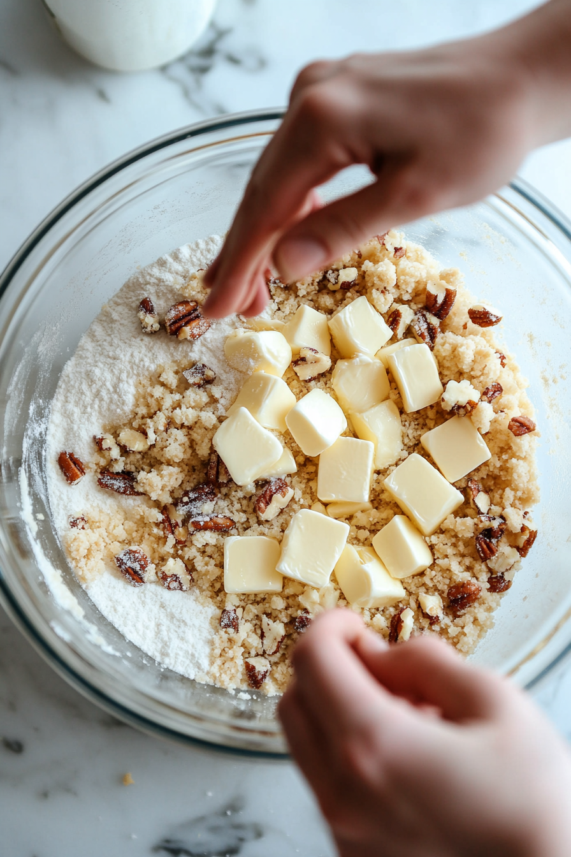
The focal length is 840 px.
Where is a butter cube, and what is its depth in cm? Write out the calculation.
Location: (311, 548)
Edge pixels: (299, 580), (324, 515)
Size in the image = √((324 − 299)² + (580 − 515)²) = 70 px
True size ≈ 2.7 cm
Distance = focal length × true size ÷ size in the image = 840 × 2.7 ÷ 70 = 32.4 cm
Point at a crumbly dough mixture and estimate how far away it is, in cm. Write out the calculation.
Location: (206, 412)
Edge pixels: (76, 570), (525, 388)
Size in the image = √((525 − 76)² + (570 − 388)²) = 484 px
True size ≈ 19.5 cm
Distance = focal length × true size ÷ size in the image = 840 × 19.5 ÷ 484 = 33.8 cm
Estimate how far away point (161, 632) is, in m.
0.328
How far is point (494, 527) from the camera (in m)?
0.329
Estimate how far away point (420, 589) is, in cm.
33.2
